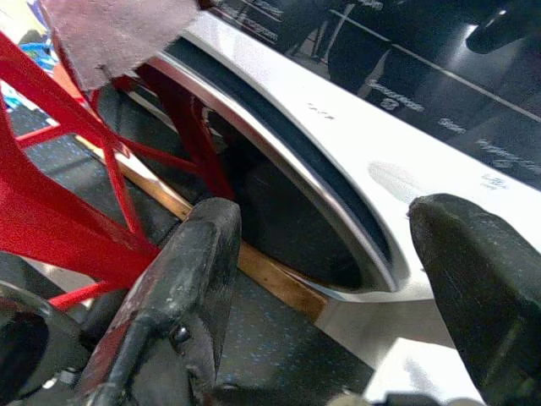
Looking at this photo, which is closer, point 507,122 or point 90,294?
point 507,122

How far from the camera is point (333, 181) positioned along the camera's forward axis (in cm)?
22.6

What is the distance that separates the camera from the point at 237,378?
0.658 m

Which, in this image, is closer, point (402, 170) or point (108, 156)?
point (402, 170)

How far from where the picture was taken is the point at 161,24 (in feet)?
0.556

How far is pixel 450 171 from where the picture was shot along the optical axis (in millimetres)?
168

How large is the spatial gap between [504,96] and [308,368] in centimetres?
65.2

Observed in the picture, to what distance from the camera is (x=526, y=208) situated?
0.165m

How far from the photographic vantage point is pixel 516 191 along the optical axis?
0.160 metres

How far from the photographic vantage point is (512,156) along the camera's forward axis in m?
0.148

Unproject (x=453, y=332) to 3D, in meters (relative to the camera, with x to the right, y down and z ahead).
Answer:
(0.043, 0.031, 0.080)

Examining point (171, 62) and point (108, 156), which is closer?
point (171, 62)

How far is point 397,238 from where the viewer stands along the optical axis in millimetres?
253

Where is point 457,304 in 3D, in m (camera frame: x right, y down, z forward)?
(0.043, 0.024, 0.078)

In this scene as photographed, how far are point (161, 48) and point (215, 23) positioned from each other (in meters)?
0.033

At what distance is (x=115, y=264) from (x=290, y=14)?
498 mm

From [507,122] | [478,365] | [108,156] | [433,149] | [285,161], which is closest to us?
[478,365]

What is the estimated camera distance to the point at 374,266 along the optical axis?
27.5 centimetres

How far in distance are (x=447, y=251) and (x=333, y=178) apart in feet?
0.485

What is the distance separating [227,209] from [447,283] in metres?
0.058

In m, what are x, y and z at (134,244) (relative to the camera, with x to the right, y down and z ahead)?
(-0.246, 0.074, 0.587)

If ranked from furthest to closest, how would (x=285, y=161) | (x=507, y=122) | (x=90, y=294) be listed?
(x=90, y=294)
(x=285, y=161)
(x=507, y=122)

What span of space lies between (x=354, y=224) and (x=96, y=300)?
57.9 centimetres
